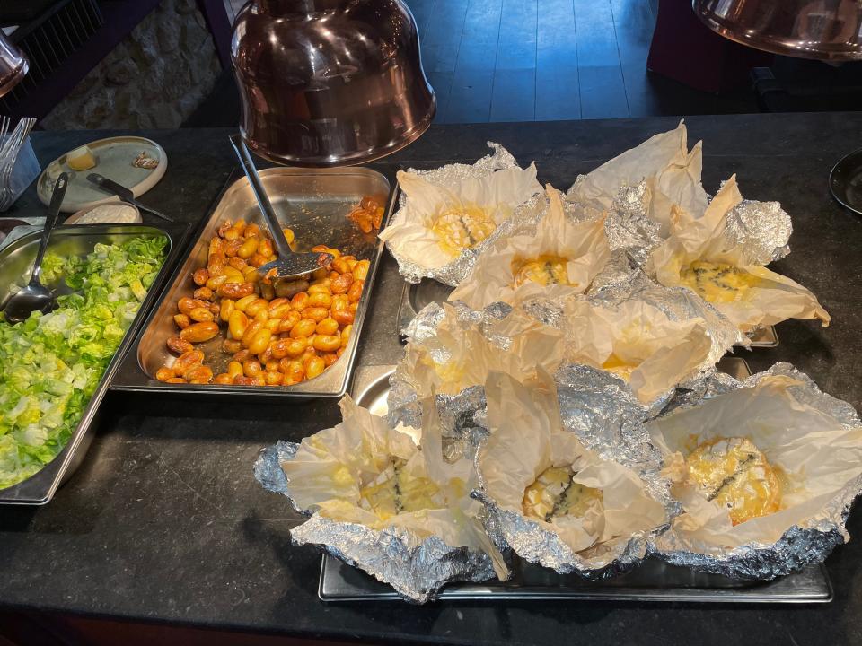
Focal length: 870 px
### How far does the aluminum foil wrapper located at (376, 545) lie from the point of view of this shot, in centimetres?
87.8 cm

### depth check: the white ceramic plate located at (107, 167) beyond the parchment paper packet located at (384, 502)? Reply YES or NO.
YES

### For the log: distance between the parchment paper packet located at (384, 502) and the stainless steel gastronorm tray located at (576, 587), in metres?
0.224 m

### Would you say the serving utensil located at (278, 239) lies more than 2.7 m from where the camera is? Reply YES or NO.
NO

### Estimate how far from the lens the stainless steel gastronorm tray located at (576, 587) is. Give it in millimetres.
923 mm

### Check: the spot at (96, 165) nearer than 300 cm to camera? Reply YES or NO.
YES

